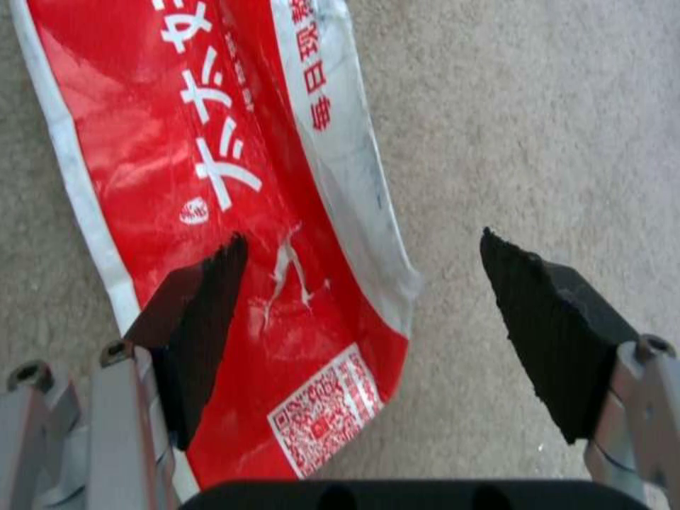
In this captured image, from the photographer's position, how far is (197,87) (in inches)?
4.84

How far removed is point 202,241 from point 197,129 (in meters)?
0.030

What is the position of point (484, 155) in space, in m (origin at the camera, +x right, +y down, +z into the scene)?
(0.097, -0.051, 0.232)

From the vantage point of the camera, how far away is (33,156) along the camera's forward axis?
4.58 inches

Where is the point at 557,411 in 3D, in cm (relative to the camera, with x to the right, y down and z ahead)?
(5.8, 3.1, 9.1)

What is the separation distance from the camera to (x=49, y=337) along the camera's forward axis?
0.370 ft

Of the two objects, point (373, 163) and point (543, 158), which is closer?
point (373, 163)

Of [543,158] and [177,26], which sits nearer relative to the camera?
[177,26]

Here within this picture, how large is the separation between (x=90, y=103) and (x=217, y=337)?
2.84 inches

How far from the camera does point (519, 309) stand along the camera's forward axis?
0.352 feet

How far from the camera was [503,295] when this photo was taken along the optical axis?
0.117 metres

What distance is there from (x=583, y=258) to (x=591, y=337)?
24.0 centimetres

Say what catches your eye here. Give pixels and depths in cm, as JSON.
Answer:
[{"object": "red wrapper", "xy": [233, 212], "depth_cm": 12.5}]

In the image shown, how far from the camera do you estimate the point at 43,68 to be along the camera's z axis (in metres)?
0.109

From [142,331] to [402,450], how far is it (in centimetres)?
13.6

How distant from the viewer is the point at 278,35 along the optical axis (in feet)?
0.341

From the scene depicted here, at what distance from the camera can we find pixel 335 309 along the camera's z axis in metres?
0.125

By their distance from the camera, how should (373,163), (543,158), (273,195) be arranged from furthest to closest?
1. (543,158)
2. (273,195)
3. (373,163)
